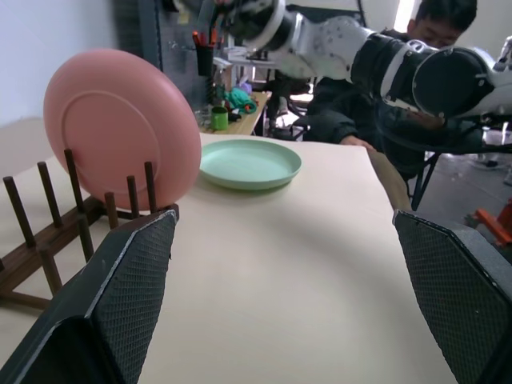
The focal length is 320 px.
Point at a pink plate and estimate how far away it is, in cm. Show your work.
Pixel: (114, 110)
Opposite edges: (61, 66), (184, 193)
Apparent size = √((184 − 61)² + (193 − 66)²) = 177 px
Real size ≈ 18.0 cm
Distance from the camera = focal length × real size / apparent size = 320 × 18.0 / 177 = 32.5 cm
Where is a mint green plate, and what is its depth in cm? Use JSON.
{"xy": [235, 164], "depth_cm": 58.1}
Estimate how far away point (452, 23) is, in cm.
86.1
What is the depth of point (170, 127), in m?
0.32
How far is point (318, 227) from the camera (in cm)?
41.5
